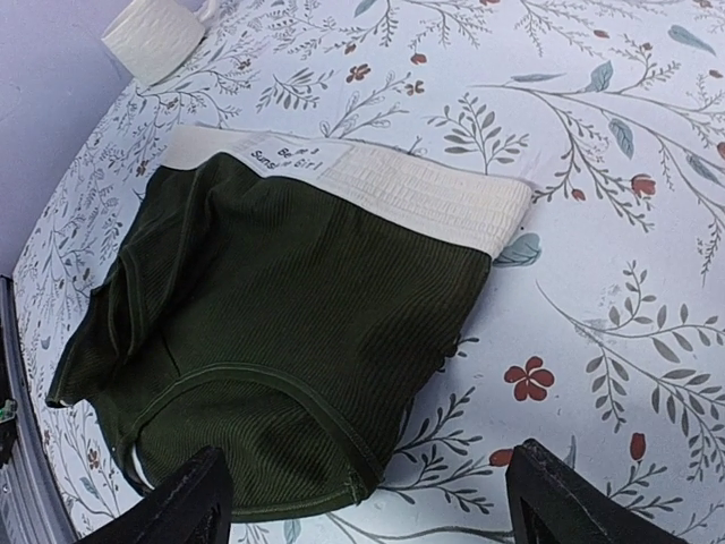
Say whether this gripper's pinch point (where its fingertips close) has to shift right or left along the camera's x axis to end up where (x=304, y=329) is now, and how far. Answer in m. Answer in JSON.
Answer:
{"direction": "left", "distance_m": 0.026}

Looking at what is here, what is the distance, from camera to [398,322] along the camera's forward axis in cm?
13.6

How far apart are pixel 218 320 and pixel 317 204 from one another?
0.248ft

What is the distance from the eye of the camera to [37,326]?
11.63 inches

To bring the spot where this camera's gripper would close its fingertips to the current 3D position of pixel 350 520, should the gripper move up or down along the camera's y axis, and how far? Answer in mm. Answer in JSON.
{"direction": "down", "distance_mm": 46}

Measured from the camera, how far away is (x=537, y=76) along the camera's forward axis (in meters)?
0.17

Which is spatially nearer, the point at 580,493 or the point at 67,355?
the point at 580,493

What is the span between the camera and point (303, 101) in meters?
0.23

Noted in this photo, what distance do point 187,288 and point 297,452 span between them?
0.11 metres

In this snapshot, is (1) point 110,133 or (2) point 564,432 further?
(1) point 110,133

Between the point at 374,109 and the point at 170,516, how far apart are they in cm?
20.3

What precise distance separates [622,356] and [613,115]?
0.362 ft

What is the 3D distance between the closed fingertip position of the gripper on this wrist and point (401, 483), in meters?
0.05

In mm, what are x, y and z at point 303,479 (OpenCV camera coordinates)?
(-24, 83, 135)

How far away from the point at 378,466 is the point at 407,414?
24mm

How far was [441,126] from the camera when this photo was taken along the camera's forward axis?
0.590ft

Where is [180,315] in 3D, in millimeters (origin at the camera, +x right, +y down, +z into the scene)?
(-100, 25, 193)

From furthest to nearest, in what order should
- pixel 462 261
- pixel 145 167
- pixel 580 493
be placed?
1. pixel 145 167
2. pixel 462 261
3. pixel 580 493

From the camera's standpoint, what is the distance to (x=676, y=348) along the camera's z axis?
0.344ft

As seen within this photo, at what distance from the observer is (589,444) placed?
0.11 meters

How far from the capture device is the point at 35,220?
1.451 feet

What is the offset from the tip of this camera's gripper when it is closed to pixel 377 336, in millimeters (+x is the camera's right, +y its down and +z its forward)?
(3, -29, 42)

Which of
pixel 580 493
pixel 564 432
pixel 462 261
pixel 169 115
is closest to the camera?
pixel 580 493

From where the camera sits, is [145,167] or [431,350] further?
[145,167]

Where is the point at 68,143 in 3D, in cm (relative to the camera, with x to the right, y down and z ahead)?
(-43.7, -18.6, 43.3)

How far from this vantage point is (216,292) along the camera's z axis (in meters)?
0.19

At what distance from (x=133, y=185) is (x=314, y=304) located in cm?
24.0
